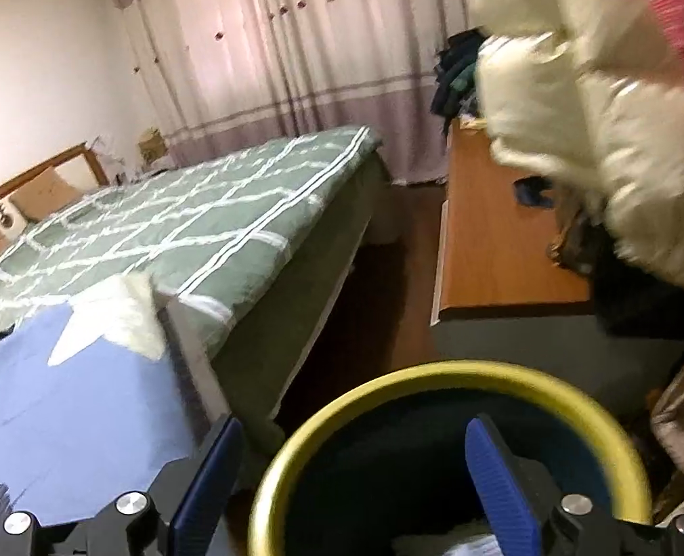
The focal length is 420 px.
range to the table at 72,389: 304 mm
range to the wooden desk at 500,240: 742 mm
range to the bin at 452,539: 330 mm
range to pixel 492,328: 577 mm
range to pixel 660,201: 179 mm
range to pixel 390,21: 2468 mm
